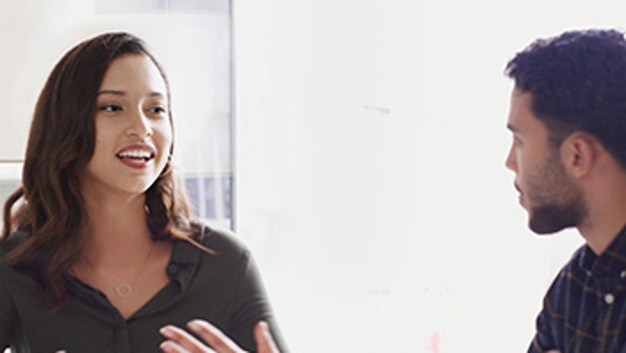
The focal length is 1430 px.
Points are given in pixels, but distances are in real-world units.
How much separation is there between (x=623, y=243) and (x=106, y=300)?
1.03m

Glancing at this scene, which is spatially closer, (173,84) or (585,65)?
(585,65)

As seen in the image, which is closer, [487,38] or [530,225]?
[530,225]

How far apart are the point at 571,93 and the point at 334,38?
1.88 m

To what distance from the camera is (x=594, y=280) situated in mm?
2613

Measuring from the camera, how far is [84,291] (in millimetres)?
2912

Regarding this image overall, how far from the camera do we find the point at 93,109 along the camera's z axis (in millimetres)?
3104

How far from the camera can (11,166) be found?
3.77 meters

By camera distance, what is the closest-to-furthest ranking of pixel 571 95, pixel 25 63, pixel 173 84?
pixel 571 95 < pixel 25 63 < pixel 173 84

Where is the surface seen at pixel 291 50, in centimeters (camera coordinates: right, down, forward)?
(-7, -40, 456)

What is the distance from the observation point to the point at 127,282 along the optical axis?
300 centimetres

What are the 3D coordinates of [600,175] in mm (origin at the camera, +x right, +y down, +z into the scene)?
(519, 0, 2671)

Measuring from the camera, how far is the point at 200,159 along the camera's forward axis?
14.7 ft

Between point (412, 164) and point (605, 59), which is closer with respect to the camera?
point (605, 59)

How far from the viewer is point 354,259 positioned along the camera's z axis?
4.57m

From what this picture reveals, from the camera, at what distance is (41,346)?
289 cm

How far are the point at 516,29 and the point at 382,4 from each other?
1.59 ft

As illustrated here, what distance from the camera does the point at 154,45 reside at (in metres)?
3.84

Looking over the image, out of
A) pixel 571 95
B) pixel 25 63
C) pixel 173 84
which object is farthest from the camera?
pixel 173 84

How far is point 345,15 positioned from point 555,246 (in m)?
0.98

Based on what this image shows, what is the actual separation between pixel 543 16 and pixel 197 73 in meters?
1.07

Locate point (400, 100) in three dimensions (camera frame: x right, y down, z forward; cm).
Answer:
(27, -23, 447)

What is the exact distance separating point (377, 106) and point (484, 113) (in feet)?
1.22
